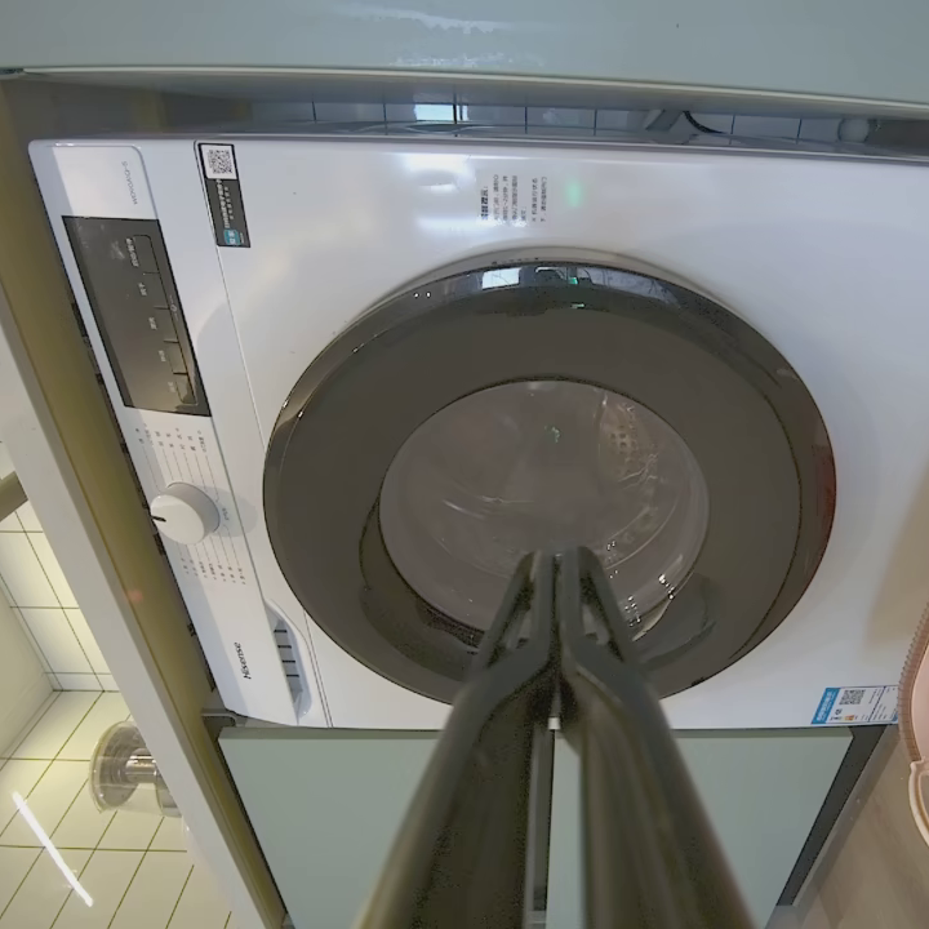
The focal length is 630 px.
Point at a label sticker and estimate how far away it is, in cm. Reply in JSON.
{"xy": [219, 163], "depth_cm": 42.7}
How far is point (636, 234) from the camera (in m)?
0.45
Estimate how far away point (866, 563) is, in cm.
61.8
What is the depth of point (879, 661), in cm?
69.2
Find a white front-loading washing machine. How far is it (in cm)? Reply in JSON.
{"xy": [694, 359], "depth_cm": 45.5}
